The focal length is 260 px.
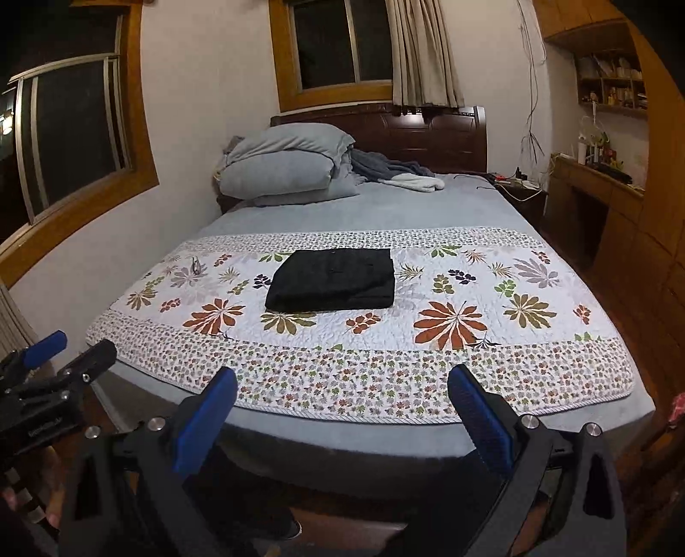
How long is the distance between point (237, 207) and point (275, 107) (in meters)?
1.169

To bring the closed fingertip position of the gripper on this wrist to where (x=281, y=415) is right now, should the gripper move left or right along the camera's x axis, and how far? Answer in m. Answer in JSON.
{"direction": "left", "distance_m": 0.108}

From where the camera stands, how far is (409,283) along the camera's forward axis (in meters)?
0.705

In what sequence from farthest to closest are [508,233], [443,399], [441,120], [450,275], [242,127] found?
1. [242,127]
2. [441,120]
3. [508,233]
4. [450,275]
5. [443,399]

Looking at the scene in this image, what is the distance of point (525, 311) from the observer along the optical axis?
53.2 centimetres

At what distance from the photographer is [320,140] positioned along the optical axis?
1286mm

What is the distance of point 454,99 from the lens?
1517 mm

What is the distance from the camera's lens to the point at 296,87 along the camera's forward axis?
1.816 m

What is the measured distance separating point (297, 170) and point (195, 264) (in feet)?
2.446

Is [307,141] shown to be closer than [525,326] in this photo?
No

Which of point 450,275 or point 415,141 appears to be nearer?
point 450,275

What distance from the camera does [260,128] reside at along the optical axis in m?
2.021

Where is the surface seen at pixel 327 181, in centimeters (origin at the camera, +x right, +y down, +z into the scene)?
(-7.6, -60.7, 134.0)

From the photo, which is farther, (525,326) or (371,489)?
(525,326)

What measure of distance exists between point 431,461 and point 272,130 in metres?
1.694

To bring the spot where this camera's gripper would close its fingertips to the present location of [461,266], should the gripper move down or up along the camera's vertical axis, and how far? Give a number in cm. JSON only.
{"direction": "up", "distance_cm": 11.4}

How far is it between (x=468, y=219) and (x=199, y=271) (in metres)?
1.155

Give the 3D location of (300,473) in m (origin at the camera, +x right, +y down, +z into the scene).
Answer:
(-0.082, 0.363, 0.429)

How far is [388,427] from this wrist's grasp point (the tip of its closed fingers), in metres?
0.323

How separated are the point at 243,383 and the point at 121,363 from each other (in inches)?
17.14

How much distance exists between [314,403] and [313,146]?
4.343 feet

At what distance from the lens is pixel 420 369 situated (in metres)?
0.463

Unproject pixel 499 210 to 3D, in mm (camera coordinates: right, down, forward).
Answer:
(829, -430, 1146)

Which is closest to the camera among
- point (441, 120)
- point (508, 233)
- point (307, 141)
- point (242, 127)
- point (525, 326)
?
point (525, 326)

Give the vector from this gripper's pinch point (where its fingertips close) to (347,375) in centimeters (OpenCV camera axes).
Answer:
(1.1, 12.1, 34.7)

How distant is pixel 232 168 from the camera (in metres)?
1.352

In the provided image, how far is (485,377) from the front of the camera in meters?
0.419
